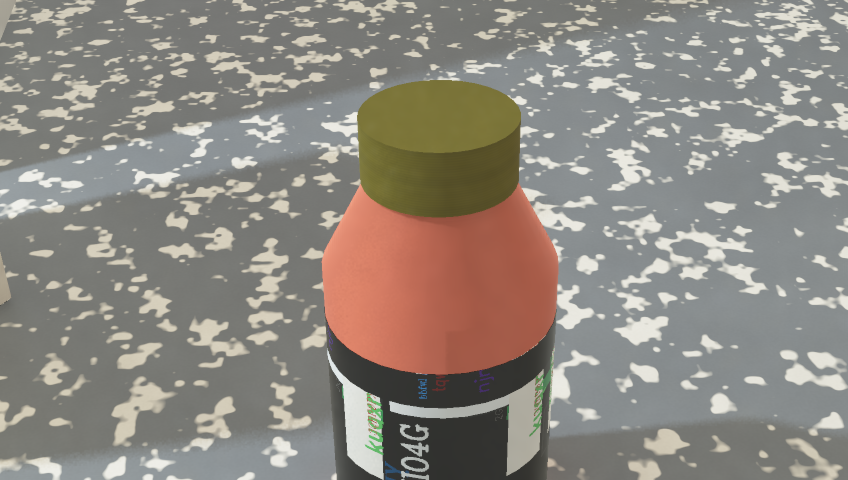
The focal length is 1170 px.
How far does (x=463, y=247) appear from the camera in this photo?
0.690 ft

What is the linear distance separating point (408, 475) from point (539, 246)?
53 millimetres

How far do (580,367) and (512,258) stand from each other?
0.357 ft

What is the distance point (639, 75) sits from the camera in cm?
47.4

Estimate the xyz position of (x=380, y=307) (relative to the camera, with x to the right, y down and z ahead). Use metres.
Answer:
(-0.008, 0.012, 0.214)

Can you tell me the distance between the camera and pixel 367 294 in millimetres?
215

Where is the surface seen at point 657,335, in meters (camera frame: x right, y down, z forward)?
(0.065, 0.027, 0.327)

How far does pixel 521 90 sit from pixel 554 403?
7.48 inches

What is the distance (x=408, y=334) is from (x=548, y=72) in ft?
0.931

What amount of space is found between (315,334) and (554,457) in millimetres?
81

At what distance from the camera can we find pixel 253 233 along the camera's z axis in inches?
14.80

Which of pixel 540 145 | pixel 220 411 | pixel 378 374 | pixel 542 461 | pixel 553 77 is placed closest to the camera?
pixel 378 374

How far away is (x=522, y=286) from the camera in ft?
0.709

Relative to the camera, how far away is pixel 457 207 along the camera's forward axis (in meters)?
0.208

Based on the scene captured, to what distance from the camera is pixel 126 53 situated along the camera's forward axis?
0.500m

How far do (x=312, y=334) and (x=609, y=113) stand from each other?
0.562ft

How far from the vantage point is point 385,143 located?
20.5 cm

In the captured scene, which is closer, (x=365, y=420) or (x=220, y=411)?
(x=365, y=420)

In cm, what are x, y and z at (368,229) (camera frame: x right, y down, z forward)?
(-1.0, -0.2, 21.6)

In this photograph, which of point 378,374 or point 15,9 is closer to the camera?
point 378,374

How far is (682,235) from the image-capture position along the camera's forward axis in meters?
0.372

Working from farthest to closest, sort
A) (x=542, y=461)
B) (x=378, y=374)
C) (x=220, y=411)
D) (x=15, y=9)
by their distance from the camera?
(x=15, y=9)
(x=220, y=411)
(x=542, y=461)
(x=378, y=374)

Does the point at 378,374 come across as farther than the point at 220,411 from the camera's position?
No
